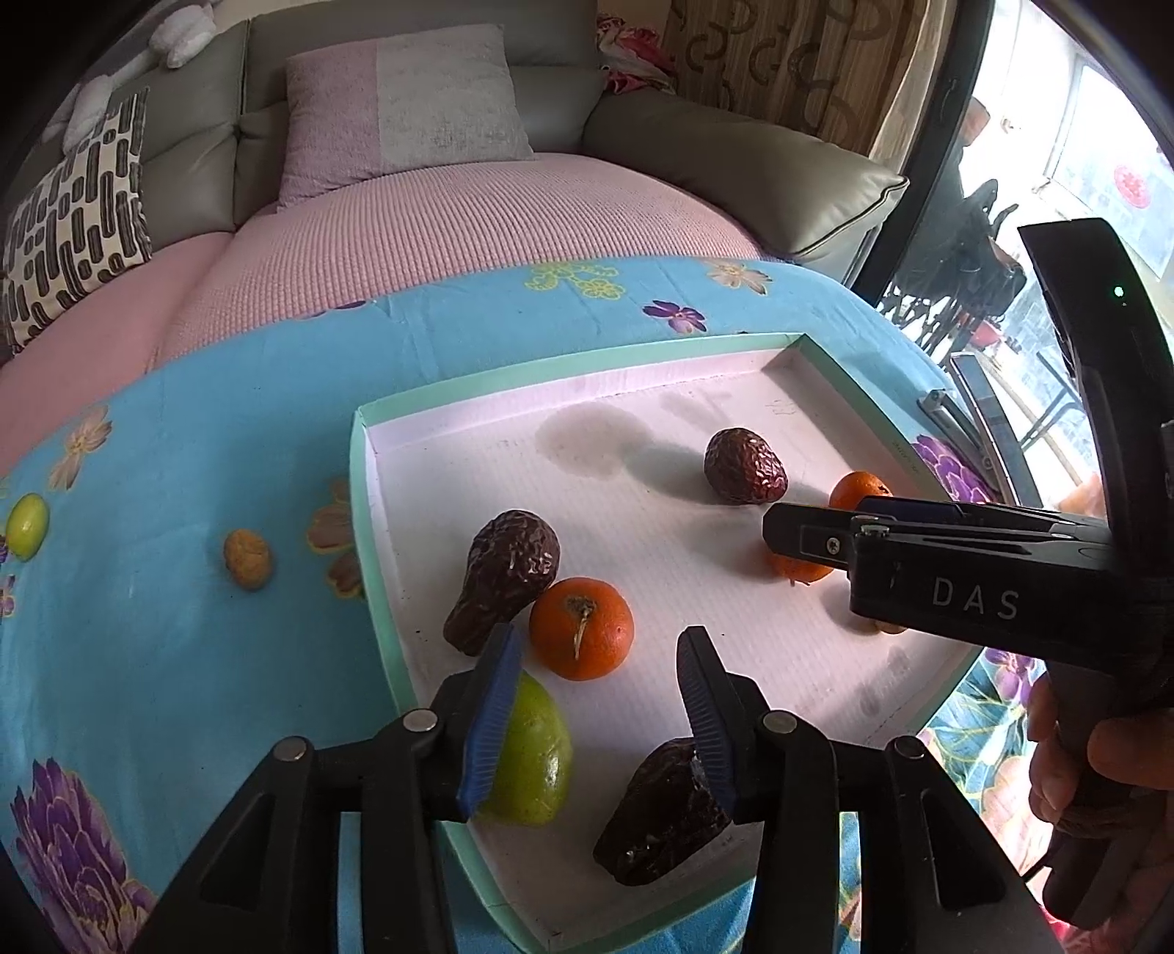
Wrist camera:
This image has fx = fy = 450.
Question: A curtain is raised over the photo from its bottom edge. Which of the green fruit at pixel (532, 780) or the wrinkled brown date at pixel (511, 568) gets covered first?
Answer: the green fruit

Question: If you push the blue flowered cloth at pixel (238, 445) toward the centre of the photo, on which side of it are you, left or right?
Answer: left

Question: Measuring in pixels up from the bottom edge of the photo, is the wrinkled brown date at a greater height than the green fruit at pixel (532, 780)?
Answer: yes

